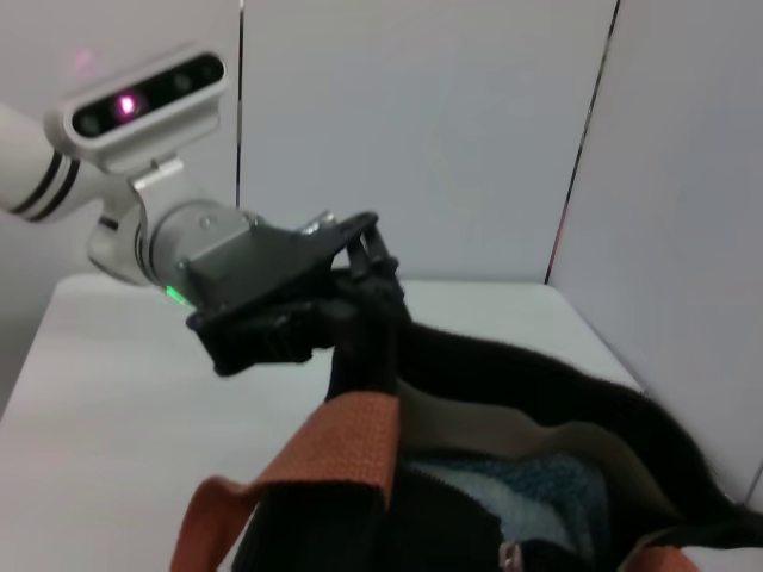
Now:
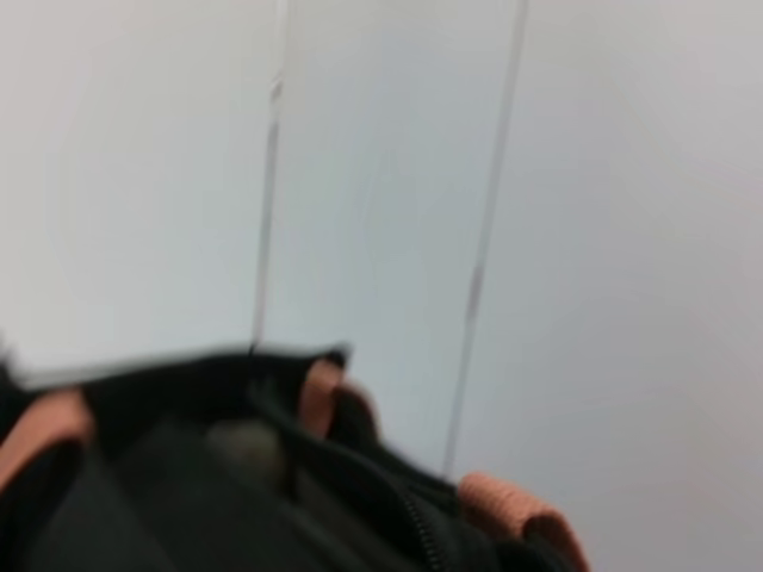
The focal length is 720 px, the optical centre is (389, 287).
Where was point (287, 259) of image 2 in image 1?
[596, 203]
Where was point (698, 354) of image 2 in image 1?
out of view
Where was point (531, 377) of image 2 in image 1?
out of view
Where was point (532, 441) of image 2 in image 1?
out of view
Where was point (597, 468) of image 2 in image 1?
out of view
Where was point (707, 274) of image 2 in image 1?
out of view
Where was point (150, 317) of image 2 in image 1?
[449, 243]
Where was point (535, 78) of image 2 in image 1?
out of view
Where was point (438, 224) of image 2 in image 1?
out of view
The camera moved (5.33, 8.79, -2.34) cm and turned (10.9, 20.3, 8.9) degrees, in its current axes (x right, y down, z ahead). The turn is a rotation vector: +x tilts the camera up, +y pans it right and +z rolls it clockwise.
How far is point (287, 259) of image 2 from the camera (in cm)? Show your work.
In image 1: (596, 203)
Lens distortion: small
With the camera's turn undone = (596, 203) rotated by (-10.9, -20.3, -8.9) degrees = (331, 332)
Disparity in y = 332 - 259 = 73 px
Pixels from centre = 332 - 287 = 45 px
Depth = (focal length * move down - pixels from centre * move ahead) / disparity = (720 * 8.79 - 45 * (-2.34)) / 73 = (6328.8 - (-105.3)) / 73 = 6434.1 / 73 = 88.1 cm
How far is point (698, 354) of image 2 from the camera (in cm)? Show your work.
In image 1: out of view, so can't triangulate
Depth ~ 49.8 cm
